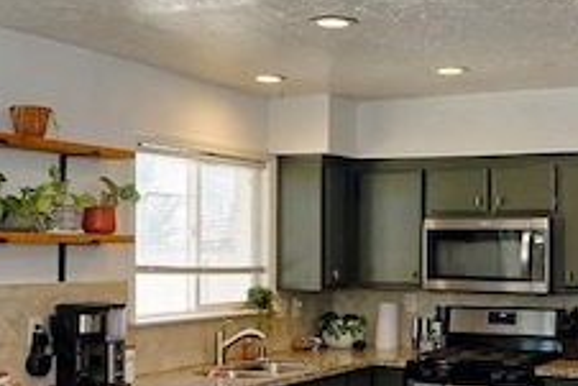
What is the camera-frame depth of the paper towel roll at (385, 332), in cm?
651.6
